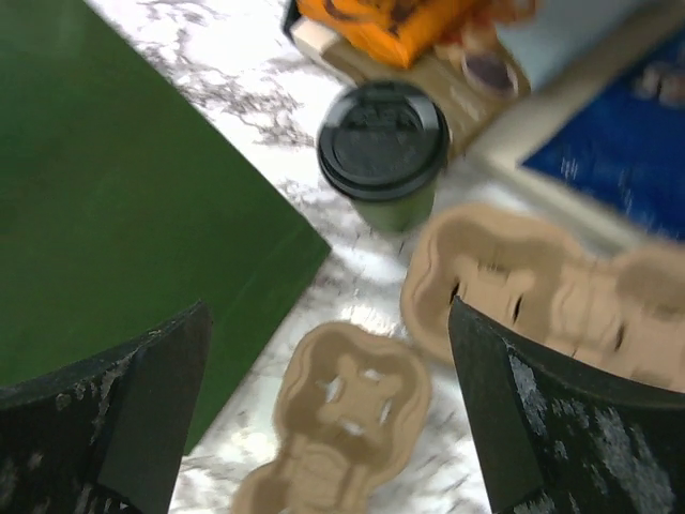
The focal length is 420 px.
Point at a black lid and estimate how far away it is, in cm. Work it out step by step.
Pixel: (383, 134)
Edge pixels: (318, 141), (448, 141)
Apparent size = 448 − 318 = 130 px
Actual size ≈ 8.5 cm
Depth = focal length × actual size / apparent size = 420 × 8.5 / 130 = 27.5 cm
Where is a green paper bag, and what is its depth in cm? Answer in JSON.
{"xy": [136, 216], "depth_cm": 22.2}
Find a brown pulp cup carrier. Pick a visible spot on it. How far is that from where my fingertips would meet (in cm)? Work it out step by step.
Where the fingertips would meet: at (328, 314), depth ≈ 14.9 cm
Brown pulp cup carrier: at (353, 402), depth ≈ 33.6 cm
Forward = object depth − fingertip depth = 33.6 − 14.9 = 18.7 cm
Right of the fingertips ≈ 1.3 cm
Down from the fingertips ≈ 9.5 cm
Distance = √(forward² + right² + down²) = √(18.7² + 1.3² + 9.5²) = 21.0 cm
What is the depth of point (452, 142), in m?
0.33
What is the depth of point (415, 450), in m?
0.32
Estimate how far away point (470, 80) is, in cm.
33.2
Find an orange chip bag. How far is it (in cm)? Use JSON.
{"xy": [393, 31], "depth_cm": 35.0}
